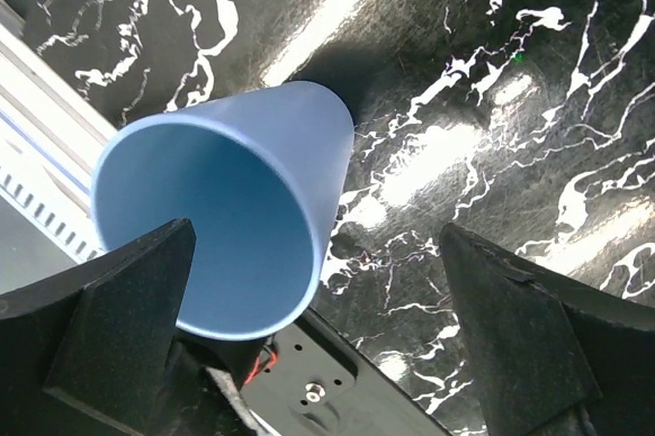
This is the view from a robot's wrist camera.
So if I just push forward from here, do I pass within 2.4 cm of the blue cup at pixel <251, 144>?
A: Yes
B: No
B
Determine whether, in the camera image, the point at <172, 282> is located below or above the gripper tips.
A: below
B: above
A
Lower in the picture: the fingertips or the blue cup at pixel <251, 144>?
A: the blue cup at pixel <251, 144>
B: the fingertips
B
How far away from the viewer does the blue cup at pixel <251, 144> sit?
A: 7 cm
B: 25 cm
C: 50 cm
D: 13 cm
D
